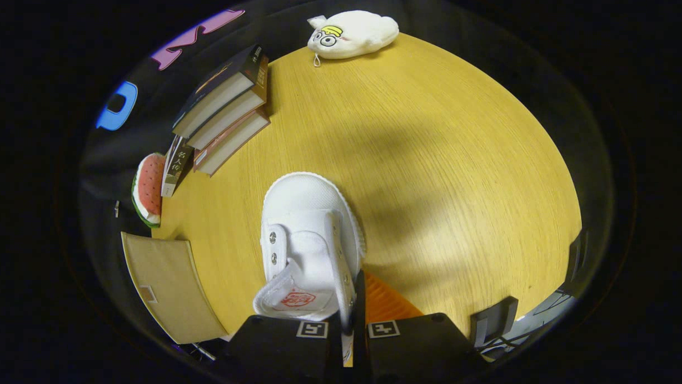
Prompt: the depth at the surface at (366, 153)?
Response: around 18.6 cm

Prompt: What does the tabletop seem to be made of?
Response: Light-coloured wood or wood veneer

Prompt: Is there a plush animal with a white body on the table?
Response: Yes, a white plush animal is lying near the far edge of the table.

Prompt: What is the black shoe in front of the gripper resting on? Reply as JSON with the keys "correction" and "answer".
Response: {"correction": "The shoe is white, not black.", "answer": "It is resting on the table."}

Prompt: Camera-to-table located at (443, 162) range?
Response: around 15.8 cm

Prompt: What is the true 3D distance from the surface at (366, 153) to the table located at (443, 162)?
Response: around 8.1 cm

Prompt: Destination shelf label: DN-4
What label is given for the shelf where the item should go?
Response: DN-4

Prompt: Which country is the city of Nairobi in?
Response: Kenya

